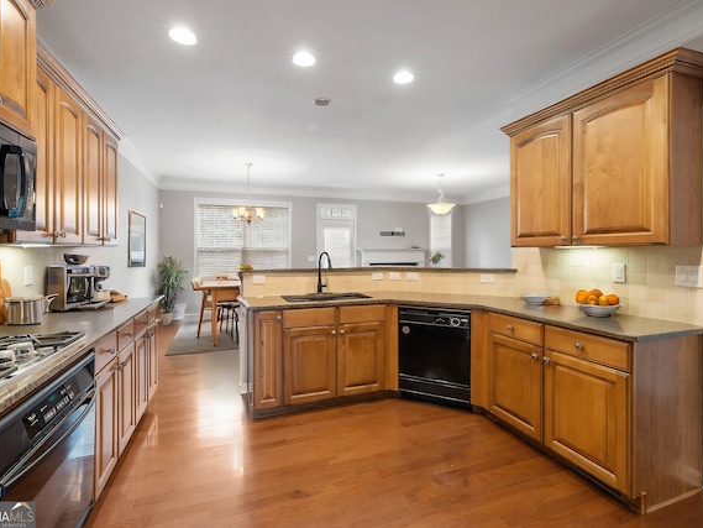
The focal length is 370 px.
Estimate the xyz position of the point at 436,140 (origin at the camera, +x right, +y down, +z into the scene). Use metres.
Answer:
(1.06, -1.54, 4.67)

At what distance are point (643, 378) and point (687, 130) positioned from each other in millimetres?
1330

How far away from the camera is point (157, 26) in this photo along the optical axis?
228cm

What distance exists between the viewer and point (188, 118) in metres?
3.84

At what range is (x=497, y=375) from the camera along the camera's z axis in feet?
9.13

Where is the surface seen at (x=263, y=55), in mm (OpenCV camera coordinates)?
(-610, -1452, 2606)

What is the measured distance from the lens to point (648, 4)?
2075mm

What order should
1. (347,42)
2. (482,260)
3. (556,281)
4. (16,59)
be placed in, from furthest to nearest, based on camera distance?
(482,260), (556,281), (347,42), (16,59)

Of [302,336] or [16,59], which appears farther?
[302,336]

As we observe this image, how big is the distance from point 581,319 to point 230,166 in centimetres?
528

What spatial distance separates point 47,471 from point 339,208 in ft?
23.9

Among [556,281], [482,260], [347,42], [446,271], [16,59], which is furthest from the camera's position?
[482,260]

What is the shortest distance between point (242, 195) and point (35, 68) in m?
5.90

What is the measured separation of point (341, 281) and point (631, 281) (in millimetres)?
2298

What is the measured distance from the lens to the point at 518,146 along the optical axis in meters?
2.85

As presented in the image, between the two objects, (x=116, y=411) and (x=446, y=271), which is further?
(x=446, y=271)

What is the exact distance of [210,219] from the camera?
735cm

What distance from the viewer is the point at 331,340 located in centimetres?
309

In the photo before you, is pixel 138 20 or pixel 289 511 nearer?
pixel 289 511

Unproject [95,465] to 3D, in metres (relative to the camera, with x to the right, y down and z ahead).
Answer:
(-1.22, 0.96, 1.79)

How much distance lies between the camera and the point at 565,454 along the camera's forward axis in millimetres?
2186

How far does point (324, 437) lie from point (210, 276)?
5.47 metres

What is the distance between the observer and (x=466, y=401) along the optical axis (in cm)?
306
